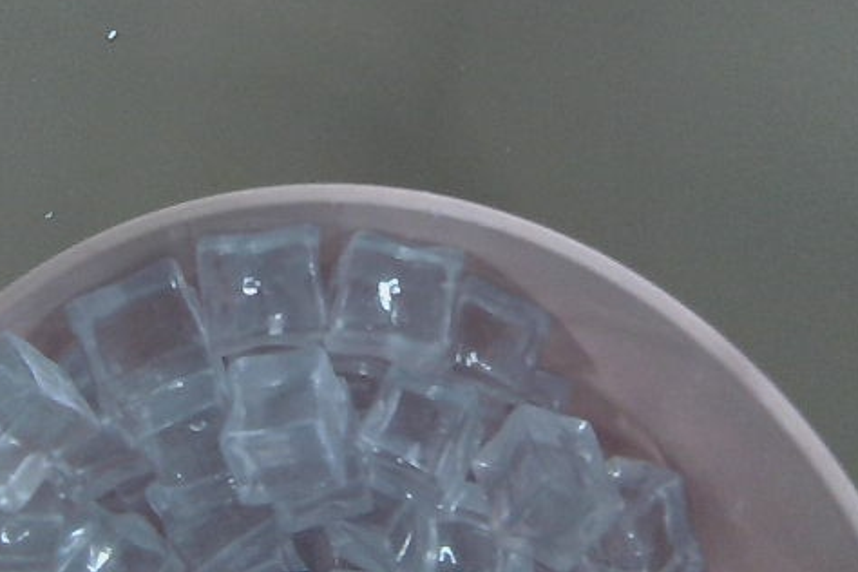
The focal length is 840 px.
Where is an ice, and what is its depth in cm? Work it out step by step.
Position in the image: (393, 303)
Opposite edges: (333, 289), (451, 312)
Size in pixels = √((451 − 333)² + (312 − 289)²) = 120 px
Real size ≈ 2.4 cm
Distance = focal length × real size / size in pixels = 840 × 2.4 / 120 = 16.8 cm
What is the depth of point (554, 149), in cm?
25.2
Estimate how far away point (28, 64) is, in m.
0.277
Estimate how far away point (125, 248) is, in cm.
16.7
